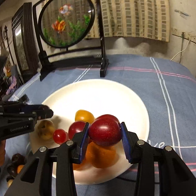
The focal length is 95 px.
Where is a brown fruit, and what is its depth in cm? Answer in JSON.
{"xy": [45, 129], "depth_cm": 15.4}
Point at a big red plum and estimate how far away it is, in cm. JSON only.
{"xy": [105, 130], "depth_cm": 9.1}
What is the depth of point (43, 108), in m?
0.162
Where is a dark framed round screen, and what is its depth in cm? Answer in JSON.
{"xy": [67, 23], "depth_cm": 27.7}
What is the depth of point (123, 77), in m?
0.319
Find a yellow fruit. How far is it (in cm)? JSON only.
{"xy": [84, 116], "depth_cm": 16.7}
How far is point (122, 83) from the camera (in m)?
0.294
